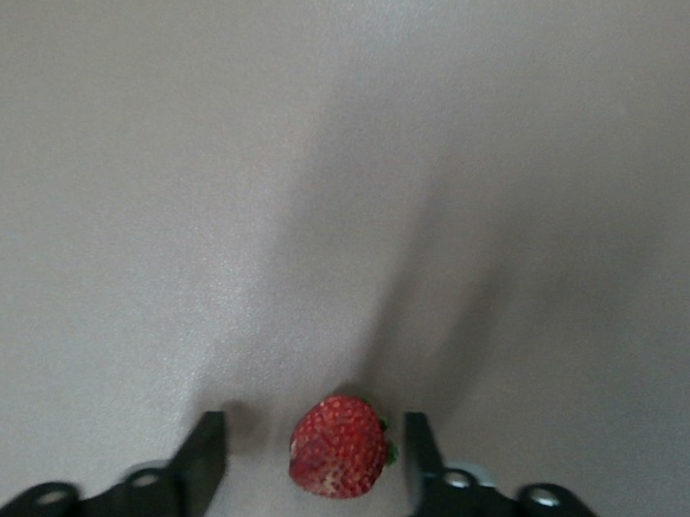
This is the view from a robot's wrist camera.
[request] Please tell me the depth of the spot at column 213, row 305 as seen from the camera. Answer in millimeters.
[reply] 166 millimeters
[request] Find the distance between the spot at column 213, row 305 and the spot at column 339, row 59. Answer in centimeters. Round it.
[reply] 10 centimeters
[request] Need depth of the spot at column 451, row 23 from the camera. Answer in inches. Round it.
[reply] 7 inches
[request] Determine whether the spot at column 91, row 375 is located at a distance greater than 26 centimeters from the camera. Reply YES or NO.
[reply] NO
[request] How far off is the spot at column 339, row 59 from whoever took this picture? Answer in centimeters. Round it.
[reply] 17 centimeters
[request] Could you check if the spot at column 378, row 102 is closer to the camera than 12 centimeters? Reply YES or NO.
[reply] NO
